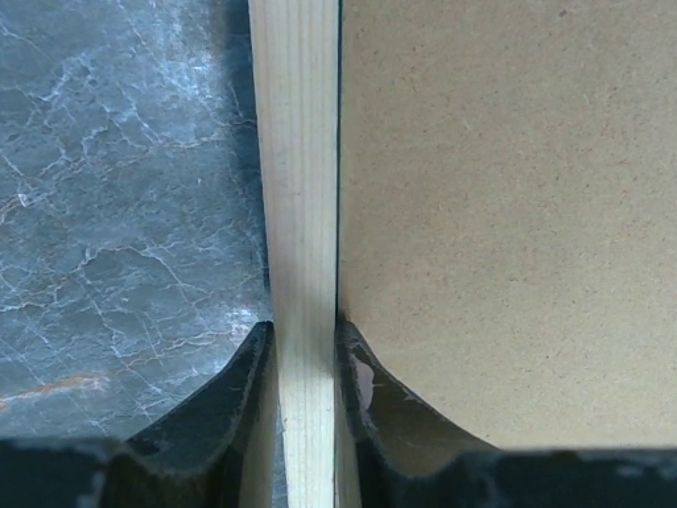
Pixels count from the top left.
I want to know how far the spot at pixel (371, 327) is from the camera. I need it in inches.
Around 6.1 in.

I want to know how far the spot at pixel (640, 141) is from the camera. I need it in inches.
Around 5.0 in.

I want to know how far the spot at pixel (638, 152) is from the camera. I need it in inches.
Around 5.0 in.

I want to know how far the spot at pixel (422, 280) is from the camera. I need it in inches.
Around 5.7 in.

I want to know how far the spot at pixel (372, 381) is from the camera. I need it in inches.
Around 3.9 in.

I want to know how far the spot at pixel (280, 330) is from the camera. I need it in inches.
Around 5.8 in.

